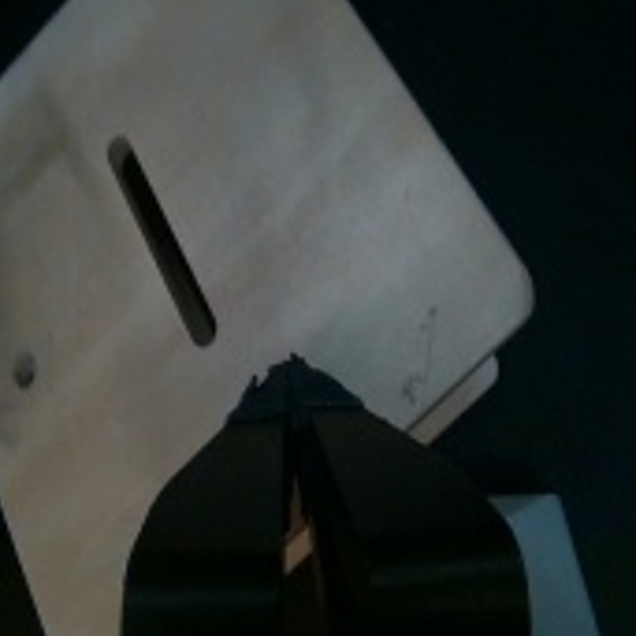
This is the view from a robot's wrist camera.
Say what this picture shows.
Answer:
It shows a dark gripper in front of a pale board with a slot and a small hole, against a dark background.
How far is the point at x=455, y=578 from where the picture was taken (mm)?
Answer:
74 mm.
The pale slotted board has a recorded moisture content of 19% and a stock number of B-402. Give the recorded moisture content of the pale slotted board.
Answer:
19%
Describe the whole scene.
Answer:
A dark two-fingered gripper reaches in from the bottom of a dimly lit view, over a pale, wood-like board with rounded corners. The board has a long narrow slot and a small round hole, and a smaller pale piece sticks out from beneath its lower right edge. The background is very dark, with part of a light grey-blue object at the lower right.
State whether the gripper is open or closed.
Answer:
Closed, or nearly so
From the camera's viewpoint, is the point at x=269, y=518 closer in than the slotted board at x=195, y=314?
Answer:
Yep.
